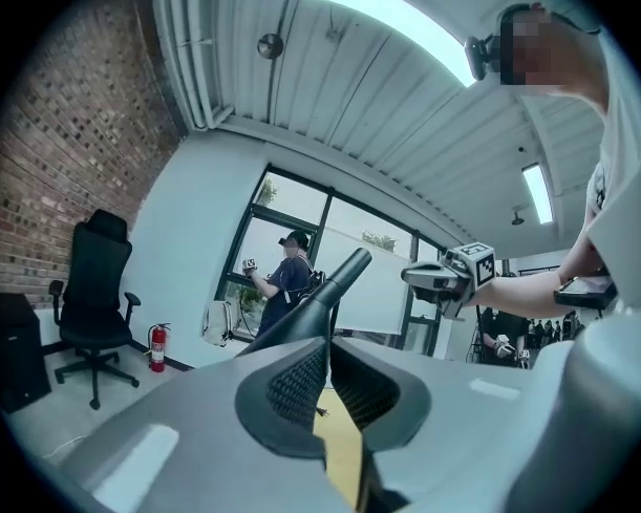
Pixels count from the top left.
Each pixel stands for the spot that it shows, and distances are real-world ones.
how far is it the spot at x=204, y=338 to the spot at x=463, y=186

11.7 ft

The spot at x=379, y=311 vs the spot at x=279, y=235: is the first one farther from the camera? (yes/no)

Yes

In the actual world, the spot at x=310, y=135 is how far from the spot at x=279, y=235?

4.3 ft

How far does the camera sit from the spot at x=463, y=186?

5.4 ft

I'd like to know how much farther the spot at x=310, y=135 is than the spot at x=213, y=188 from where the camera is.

0.8 ft

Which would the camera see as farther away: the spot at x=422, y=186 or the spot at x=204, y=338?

The spot at x=422, y=186

